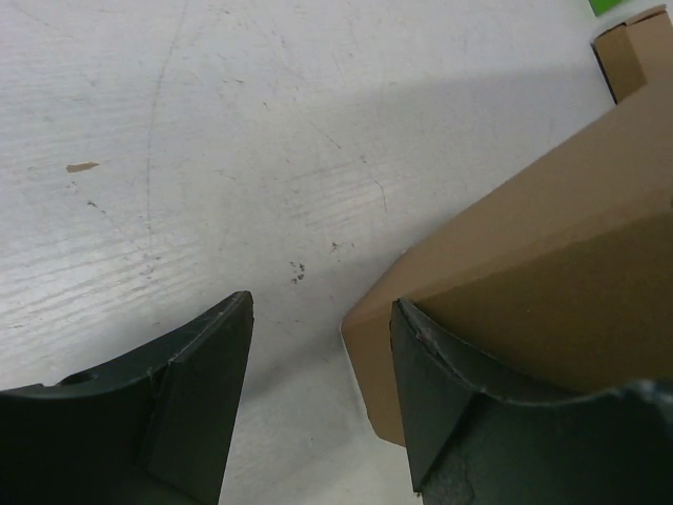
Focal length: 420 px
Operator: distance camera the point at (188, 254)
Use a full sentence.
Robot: The point at (188, 254) is at a depth of 197 mm.
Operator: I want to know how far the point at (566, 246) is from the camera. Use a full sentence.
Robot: The point at (566, 246) appears at a camera distance of 93 mm.
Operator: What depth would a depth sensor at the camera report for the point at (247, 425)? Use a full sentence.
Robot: Along the camera's viewing axis, the point at (247, 425) is 198 mm out.
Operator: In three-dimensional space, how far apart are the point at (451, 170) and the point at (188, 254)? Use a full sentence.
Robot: The distance of the point at (451, 170) from the point at (188, 254) is about 178 mm.
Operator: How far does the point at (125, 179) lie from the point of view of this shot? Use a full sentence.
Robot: The z-distance from the camera to the point at (125, 179) is 189 mm.
